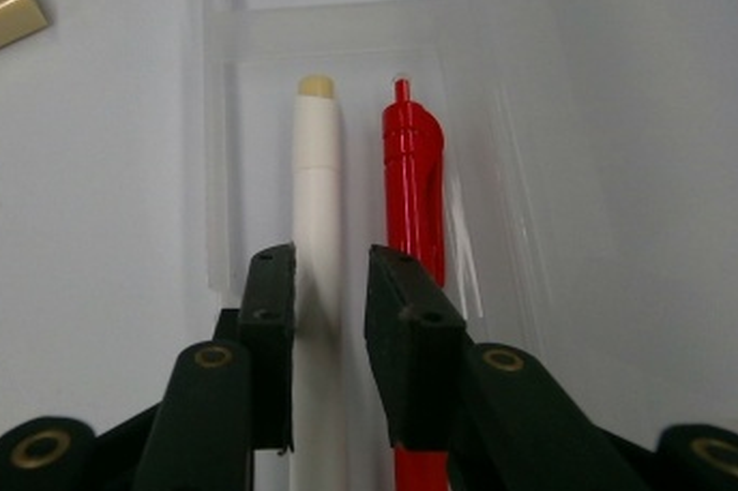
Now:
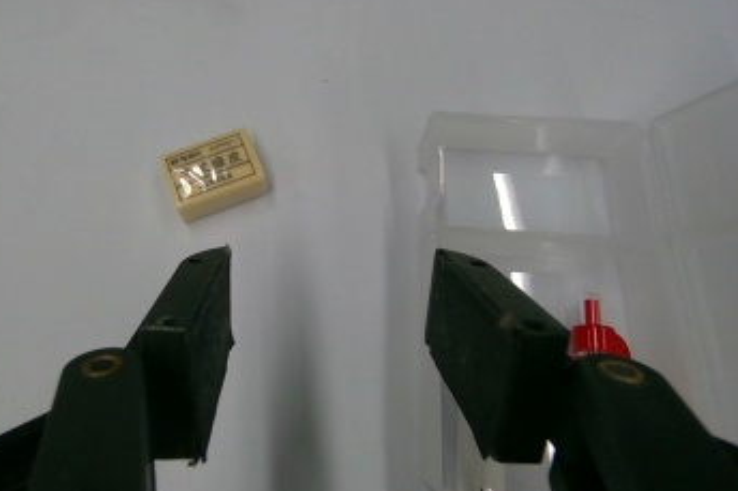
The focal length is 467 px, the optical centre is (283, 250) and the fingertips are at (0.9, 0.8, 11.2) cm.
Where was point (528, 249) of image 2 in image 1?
[337, 32]
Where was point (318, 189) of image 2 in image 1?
[108, 13]
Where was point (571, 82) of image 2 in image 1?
out of view
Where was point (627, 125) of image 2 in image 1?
out of view
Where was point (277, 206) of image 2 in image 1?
[63, 38]
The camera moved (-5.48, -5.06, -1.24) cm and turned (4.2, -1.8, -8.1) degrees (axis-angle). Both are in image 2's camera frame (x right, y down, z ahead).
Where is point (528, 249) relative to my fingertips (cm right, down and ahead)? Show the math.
In image 1: (337, 32)
Lens distortion: small
Without the rotation = (337, 32) rotated by (-4.2, 1.8, 8.1) degrees = (377, 82)
Shift in y = 82 - 249 = -167 px
Pixels from centre = 82 - 250 = -168 px
Depth = (focal length * move down - pixels from centre * move ahead) / shift = (467 * (-5.06) - (-168) * (-1.24)) / (-167) = (-2363.02 - 208.32) / (-167) = -2571.34 / (-167) = 15.4 cm
Right of the camera = (x - centre x) * depth / focal length = (528 - 283) * 15.4 / 467 = 8.1 cm
Down from the camera = (y - centre y) * depth / focal length = (249 - 250) * 15.4 / 467 = 0.0 cm
Offset = (right, down, depth) - fingertips = (8.1, 0.0, 15.4) - (0.9, 0.8, 11.2) = (7.2, -0.8, 4.2) cm
If I closed now, would that point be between the fingertips? no
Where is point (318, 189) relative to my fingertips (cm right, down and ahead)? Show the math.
In image 1: (108, 13)
Lens distortion: small
Without the rotation = (108, 13) rotated by (-4.2, 1.8, 8.1) degrees = (161, 37)
Shift in x = 161 - 318 = -157 px
Pixels from centre = 161 - 283 = -122 px
Depth = (focal length * move right - pixels from centre * move ahead) / shift = (467 * (-5.48) - (-122) * (-1.24)) / (-157) = (-2559.16 - 151.28) / (-157) = -2710.44 / (-157) = 17.3 cm
Right of the camera = (x - centre x) * depth / focal length = (318 - 283) * 17.3 / 467 = 1.3 cm
Down from the camera = (y - centre y) * depth / focal length = (189 - 250) * 17.3 / 467 = -2.3 cm
Offset = (right, down, depth) - fingertips = (1.3, -2.3, 17.3) - (0.9, 0.8, 11.2) = (0.4, -3.1, 6.1) cm
If I closed now, would that point be between the fingertips? no
